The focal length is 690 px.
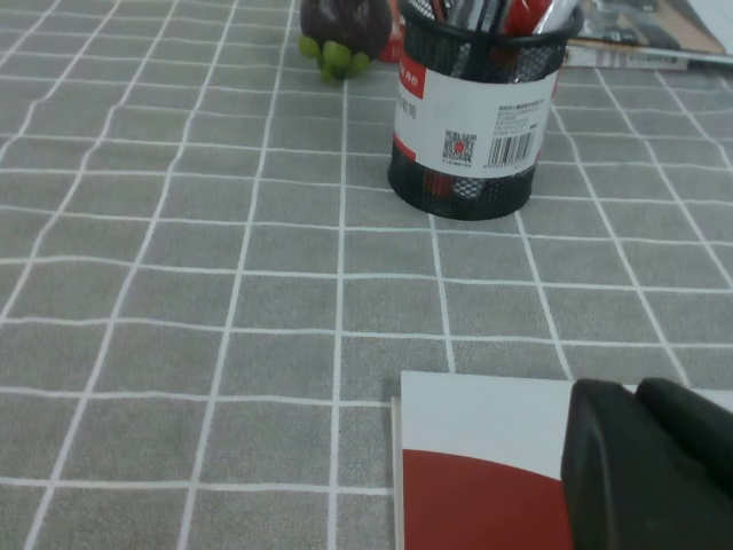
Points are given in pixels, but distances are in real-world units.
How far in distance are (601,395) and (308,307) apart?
0.218m

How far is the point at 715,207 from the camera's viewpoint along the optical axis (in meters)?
0.396

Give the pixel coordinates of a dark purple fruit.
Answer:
[345,23]

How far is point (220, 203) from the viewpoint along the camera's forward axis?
0.375 m

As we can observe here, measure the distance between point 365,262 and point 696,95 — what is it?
32.2 cm

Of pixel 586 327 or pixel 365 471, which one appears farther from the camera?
pixel 586 327

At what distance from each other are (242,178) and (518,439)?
0.719ft

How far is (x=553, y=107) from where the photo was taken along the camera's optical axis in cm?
48.5

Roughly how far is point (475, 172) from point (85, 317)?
200mm

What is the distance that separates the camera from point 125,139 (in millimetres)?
421

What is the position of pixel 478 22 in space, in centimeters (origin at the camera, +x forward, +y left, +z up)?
(32.2, -5.5, 12.1)

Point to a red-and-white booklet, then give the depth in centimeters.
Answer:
[481,460], 25.2 centimeters

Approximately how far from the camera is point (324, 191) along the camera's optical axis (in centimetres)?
38.8

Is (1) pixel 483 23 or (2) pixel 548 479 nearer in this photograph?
(2) pixel 548 479

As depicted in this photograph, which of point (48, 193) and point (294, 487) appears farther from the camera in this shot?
point (48, 193)

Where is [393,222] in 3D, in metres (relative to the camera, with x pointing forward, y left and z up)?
(0.368, -0.018, 0.033)

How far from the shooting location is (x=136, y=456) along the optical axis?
0.251 metres

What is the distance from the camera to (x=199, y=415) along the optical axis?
0.872 feet

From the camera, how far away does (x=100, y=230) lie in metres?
0.351
